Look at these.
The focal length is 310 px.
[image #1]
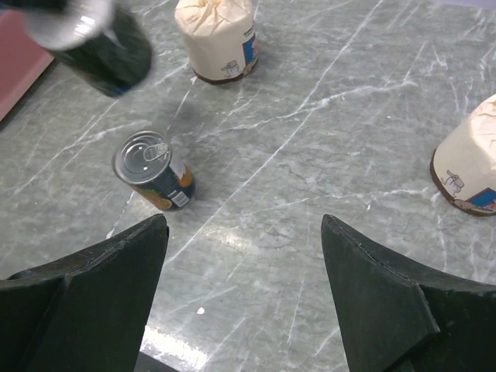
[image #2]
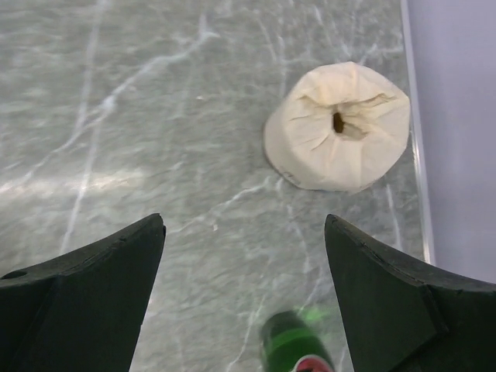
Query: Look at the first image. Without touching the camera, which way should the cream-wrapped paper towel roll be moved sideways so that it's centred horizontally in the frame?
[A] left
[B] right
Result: A
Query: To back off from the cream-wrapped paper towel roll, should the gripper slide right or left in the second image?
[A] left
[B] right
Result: A
